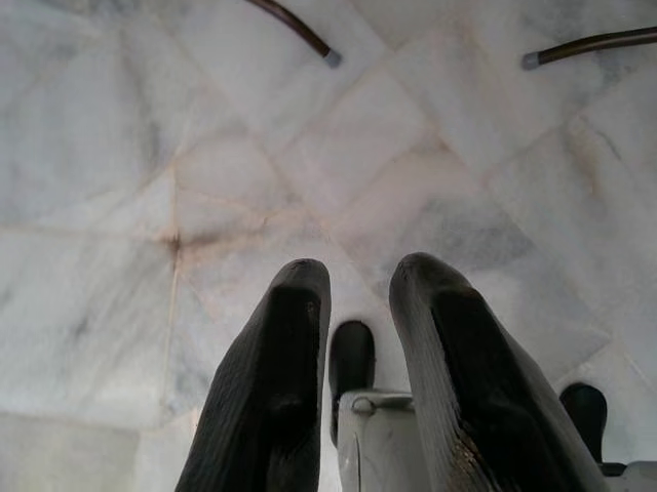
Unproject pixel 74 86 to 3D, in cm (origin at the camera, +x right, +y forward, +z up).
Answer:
(-49.9, 80.2, 30.7)

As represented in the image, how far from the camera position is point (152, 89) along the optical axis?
762mm

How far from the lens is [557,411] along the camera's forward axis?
62 mm

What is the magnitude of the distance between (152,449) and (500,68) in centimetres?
85.9

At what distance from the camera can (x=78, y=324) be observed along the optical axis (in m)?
0.70

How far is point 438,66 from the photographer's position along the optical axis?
0.72 metres

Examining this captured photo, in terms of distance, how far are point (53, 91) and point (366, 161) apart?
63.3 cm

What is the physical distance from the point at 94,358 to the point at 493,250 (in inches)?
26.66

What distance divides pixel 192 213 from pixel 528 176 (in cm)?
56.1

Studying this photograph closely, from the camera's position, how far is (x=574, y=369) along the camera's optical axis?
24.90 inches

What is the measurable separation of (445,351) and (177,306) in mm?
687

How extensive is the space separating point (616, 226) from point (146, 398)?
801 mm

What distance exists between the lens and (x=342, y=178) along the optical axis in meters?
0.70

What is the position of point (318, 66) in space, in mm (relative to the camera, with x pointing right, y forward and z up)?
(-24, 734, 316)

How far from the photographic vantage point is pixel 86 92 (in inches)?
31.18

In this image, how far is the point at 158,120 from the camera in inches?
29.45

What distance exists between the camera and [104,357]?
0.69 m

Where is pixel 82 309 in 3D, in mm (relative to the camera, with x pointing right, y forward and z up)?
(-425, 707, -109)
